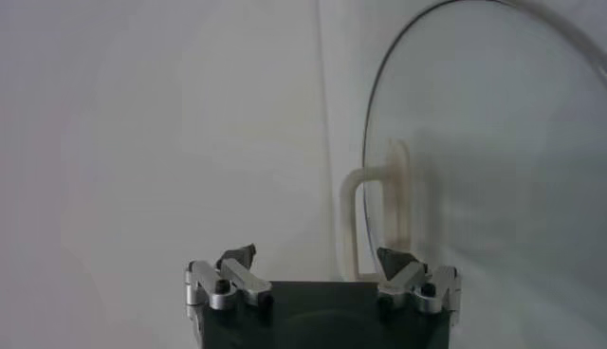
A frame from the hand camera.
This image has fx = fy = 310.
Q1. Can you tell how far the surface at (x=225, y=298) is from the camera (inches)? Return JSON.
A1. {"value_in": 5.6}

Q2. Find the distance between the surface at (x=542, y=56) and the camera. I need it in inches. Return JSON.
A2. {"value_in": 5.0}

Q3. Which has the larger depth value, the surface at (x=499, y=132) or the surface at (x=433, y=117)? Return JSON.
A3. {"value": "surface at (x=433, y=117)"}

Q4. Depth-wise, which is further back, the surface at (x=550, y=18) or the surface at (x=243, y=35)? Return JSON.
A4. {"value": "surface at (x=243, y=35)"}

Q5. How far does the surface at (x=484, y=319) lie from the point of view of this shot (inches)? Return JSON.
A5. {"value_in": 7.2}

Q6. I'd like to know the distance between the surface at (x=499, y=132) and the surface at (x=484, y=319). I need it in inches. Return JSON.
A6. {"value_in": 4.4}

